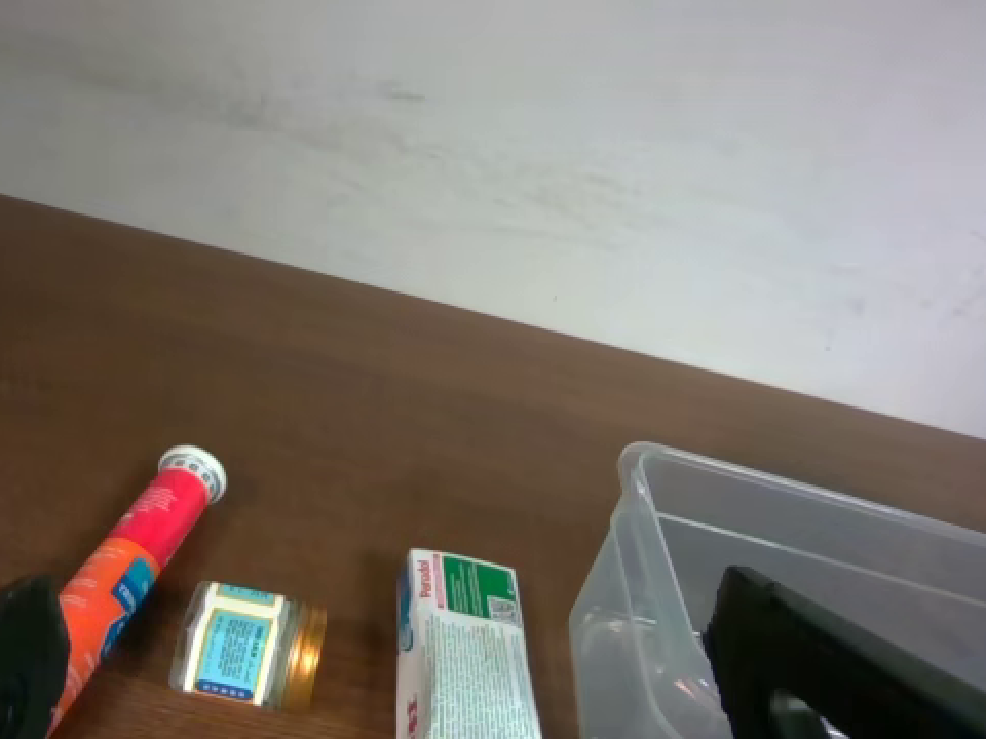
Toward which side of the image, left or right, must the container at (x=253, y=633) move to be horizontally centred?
right
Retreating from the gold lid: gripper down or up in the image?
up
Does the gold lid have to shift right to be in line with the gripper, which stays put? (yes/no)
yes
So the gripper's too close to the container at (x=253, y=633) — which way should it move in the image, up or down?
up
